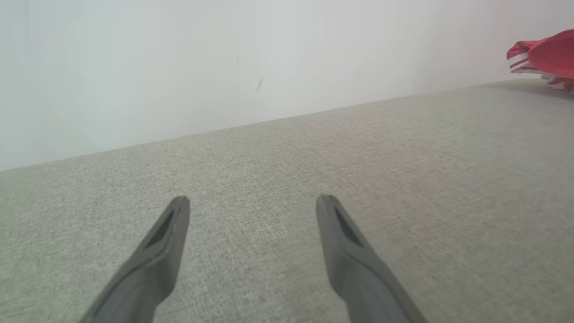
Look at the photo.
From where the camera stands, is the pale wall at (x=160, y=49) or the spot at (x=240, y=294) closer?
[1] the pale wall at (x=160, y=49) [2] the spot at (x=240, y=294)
2
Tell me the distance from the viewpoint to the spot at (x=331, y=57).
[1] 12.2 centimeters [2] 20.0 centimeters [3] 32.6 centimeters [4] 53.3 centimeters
4
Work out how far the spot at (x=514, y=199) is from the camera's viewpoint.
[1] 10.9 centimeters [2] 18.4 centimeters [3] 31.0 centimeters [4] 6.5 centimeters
2
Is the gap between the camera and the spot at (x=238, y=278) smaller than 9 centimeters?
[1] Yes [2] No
2
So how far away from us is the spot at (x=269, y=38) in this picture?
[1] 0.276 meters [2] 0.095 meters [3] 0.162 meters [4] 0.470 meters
4
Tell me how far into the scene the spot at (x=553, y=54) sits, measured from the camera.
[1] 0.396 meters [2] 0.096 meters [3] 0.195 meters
1
